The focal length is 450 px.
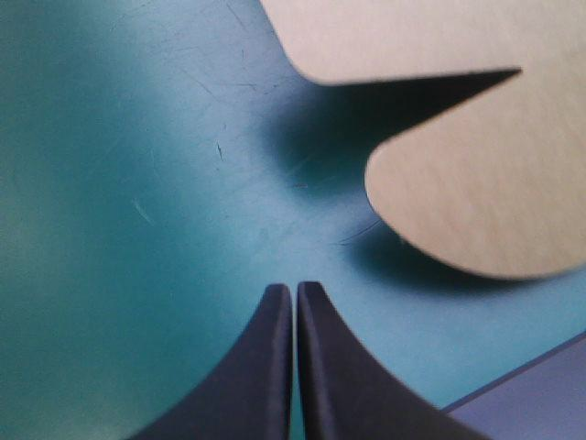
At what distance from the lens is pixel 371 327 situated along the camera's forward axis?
0.710ft

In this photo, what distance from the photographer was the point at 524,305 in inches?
8.57

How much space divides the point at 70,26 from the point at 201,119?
0.373 ft

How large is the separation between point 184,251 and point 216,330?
4.4cm

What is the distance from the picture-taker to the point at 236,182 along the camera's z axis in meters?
0.248

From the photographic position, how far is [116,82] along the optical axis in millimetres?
276

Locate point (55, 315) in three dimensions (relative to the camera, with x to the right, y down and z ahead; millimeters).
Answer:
(-114, 58, 224)

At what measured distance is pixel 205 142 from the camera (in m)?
0.258

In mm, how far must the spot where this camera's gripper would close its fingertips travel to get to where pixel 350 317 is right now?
106

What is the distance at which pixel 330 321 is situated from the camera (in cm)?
9.4

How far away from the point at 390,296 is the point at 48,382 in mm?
166

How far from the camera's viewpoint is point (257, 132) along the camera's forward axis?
25.9 centimetres

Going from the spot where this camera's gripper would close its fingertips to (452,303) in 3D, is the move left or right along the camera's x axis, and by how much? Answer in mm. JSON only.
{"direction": "right", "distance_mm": 77}

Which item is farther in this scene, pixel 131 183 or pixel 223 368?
pixel 131 183

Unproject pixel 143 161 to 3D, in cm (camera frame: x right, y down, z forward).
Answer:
(-8.2, -2.0, 25.4)

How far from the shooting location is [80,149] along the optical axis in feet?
0.849

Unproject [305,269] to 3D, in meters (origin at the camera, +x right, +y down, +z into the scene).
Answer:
(0.008, 0.036, 0.228)

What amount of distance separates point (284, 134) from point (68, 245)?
0.424 feet

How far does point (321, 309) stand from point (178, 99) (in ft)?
0.667

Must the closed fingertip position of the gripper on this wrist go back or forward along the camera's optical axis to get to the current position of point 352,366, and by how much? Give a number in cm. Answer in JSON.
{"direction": "back", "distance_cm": 4.2}

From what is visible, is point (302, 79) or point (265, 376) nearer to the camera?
point (265, 376)

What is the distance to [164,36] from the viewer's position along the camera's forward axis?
0.945 feet

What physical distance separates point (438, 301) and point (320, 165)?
9.2cm

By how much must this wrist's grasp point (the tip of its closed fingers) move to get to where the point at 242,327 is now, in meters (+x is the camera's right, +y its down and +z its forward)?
(-0.024, 0.031, 0.099)

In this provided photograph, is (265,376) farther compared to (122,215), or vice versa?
(122,215)
